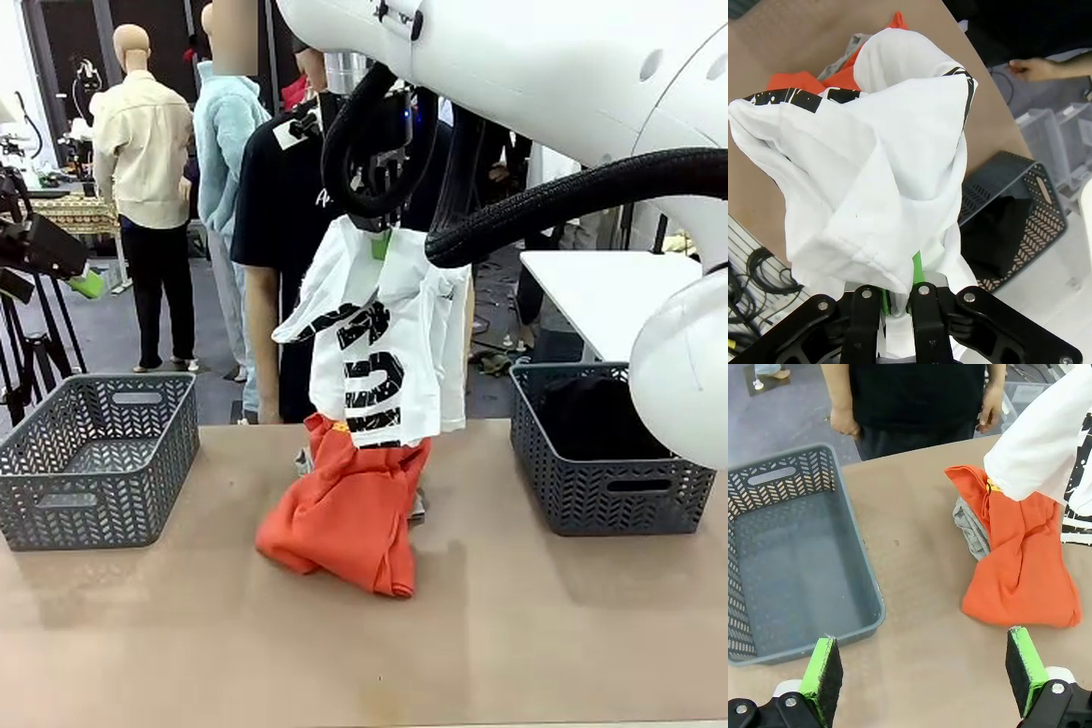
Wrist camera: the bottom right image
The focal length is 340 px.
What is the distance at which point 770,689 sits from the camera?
472mm

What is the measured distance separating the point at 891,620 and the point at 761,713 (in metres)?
0.448

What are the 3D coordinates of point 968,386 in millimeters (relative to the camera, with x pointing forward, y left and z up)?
(743, -140, 385)

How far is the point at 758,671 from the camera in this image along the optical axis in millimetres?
482

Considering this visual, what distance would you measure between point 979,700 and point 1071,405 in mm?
446

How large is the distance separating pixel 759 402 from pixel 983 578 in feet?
6.442

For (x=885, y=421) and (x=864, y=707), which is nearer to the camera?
(x=864, y=707)

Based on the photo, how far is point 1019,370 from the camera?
7.141ft

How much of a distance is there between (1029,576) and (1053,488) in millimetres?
146

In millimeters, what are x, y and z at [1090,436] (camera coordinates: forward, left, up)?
(279, -172, 104)

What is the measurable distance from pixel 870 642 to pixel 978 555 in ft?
0.766

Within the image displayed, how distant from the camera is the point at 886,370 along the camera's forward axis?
67.2cm

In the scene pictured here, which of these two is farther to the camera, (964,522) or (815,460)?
(964,522)

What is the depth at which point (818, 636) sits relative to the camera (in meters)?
0.512

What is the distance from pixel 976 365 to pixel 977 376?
3.5 centimetres

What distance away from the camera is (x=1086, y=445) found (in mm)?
285

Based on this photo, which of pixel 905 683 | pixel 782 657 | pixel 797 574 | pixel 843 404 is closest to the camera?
pixel 782 657

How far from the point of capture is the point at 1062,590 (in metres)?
0.523

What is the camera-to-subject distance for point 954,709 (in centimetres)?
48.8

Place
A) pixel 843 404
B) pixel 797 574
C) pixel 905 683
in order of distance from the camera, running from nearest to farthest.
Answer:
pixel 905 683
pixel 797 574
pixel 843 404

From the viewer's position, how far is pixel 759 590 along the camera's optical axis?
53.1cm

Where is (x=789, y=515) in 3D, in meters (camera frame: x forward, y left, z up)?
(0.591, 0.221, 0.056)

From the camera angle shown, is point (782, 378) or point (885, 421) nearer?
point (885, 421)
